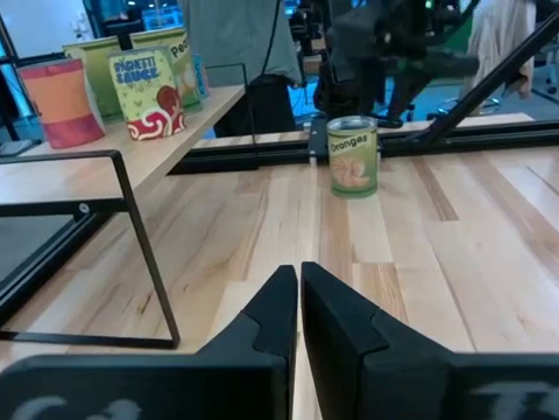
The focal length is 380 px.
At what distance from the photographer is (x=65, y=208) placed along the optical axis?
271 mm

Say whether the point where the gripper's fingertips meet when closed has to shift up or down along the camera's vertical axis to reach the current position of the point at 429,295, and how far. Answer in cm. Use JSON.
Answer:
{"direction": "down", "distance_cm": 5.9}

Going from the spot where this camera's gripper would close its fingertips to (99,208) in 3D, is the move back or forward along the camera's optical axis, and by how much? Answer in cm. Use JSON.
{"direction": "forward", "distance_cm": 15.8}

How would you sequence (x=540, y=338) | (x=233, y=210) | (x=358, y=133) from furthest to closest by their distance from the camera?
(x=233, y=210) → (x=358, y=133) → (x=540, y=338)

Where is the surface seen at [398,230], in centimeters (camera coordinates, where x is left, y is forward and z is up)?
(-14.1, 45.4, -2.4)

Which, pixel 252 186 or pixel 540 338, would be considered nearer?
pixel 540 338

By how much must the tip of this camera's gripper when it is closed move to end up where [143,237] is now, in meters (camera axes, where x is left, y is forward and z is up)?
(0.107, 0.170, -0.001)

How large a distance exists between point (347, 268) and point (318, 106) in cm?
34.3

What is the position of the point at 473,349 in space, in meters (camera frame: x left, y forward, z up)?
(-0.150, 0.297, -0.108)

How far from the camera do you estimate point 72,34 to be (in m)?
3.553

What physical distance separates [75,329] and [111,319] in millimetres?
35

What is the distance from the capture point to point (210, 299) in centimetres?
37.9

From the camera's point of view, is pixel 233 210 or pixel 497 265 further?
pixel 233 210

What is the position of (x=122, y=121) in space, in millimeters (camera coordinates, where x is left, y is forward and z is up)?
(200, 471, 112)

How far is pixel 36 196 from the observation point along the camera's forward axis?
280 mm

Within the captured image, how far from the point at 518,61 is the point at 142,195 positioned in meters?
0.578

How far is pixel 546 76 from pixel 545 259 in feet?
13.026

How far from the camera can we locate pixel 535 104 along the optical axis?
3156 millimetres

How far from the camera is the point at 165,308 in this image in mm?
309

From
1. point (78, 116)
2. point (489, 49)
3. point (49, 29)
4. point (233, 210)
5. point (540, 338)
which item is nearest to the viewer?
point (540, 338)

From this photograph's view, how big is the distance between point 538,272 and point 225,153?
0.514 meters

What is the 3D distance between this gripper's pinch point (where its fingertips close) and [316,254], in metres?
0.322

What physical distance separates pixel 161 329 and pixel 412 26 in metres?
0.394

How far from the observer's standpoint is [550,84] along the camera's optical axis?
346.5 centimetres

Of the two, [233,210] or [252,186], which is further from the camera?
[252,186]

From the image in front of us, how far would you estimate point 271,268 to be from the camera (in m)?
0.414

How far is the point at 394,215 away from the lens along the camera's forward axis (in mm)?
485
